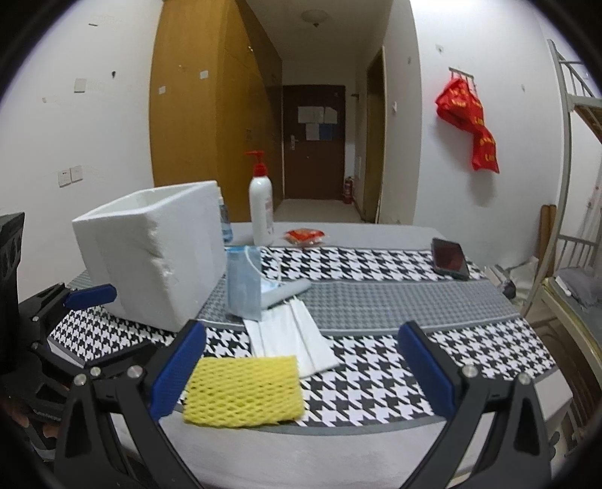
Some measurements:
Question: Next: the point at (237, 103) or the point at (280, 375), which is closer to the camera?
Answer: point at (280, 375)

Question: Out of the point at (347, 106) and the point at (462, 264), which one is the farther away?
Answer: point at (347, 106)

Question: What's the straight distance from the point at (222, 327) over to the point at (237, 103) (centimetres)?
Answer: 188.5

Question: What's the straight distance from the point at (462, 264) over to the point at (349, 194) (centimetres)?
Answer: 348.5

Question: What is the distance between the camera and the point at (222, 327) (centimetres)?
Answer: 27.5

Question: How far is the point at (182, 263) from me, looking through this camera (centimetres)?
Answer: 25.2

